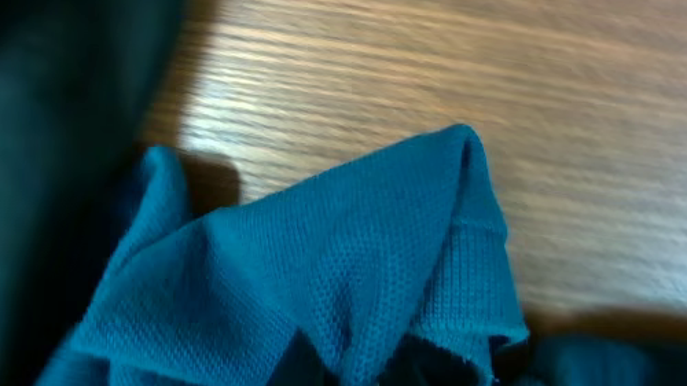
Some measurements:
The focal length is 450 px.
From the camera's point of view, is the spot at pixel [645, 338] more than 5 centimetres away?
Yes
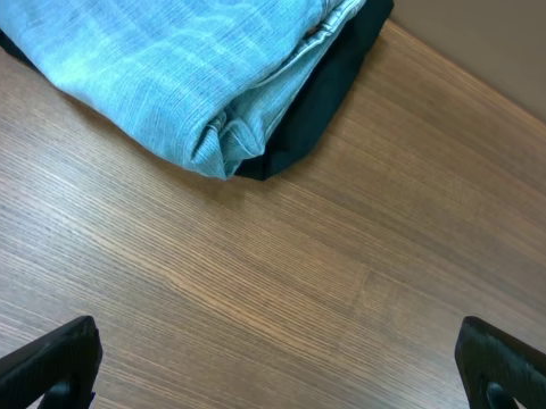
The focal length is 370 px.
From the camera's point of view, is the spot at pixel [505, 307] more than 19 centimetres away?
Yes
